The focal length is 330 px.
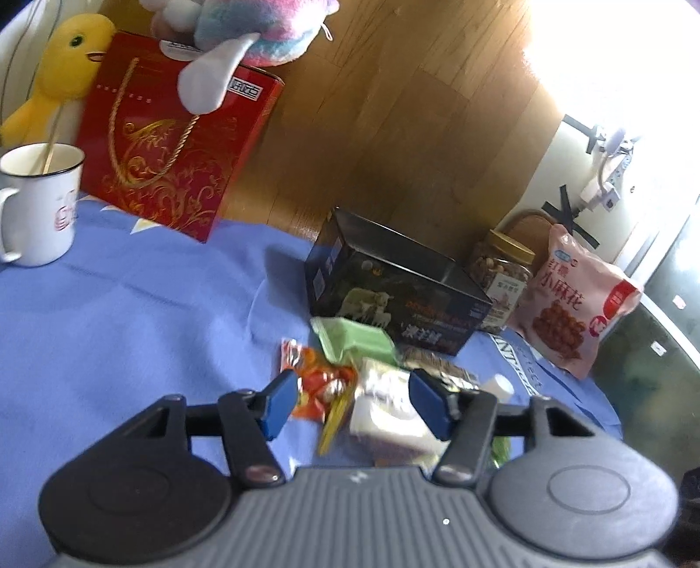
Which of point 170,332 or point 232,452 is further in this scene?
point 170,332

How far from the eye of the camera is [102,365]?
0.513 ft

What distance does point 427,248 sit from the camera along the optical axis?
17.27 inches

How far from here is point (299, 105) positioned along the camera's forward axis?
0.37 m

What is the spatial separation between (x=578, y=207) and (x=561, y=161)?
111 mm

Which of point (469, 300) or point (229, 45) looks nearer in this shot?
point (229, 45)

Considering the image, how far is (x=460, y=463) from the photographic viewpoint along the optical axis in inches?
2.45

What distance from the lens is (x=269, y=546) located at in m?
0.04

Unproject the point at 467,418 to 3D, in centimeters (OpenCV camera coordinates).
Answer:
(2.9, 3.2, 8.1)

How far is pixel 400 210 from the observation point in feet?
1.57

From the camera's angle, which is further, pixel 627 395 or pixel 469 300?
pixel 627 395

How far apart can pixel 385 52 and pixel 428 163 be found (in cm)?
17.6

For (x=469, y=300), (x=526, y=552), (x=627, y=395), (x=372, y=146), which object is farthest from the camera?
(x=627, y=395)

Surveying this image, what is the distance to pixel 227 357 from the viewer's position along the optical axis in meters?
0.22

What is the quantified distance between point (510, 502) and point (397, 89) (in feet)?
1.49

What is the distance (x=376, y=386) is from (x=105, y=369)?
0.18 metres

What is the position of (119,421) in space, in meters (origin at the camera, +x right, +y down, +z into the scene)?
(-0.136, 0.069, 0.139)

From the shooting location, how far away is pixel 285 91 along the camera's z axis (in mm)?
355

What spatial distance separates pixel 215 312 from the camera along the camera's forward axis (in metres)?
0.25

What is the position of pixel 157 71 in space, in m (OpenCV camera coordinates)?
(-0.196, -0.224, 0.212)

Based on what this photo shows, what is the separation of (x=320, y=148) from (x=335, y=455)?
0.37 meters

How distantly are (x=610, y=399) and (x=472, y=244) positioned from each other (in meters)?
0.52

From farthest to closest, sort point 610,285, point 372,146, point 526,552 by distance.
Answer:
1. point 610,285
2. point 372,146
3. point 526,552
